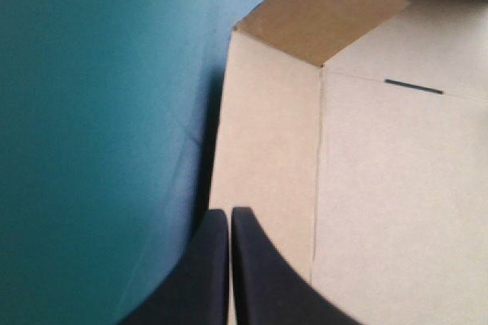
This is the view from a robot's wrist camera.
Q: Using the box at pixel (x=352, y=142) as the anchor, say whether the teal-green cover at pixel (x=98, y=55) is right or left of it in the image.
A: left
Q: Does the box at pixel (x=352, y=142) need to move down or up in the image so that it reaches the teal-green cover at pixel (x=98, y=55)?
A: up
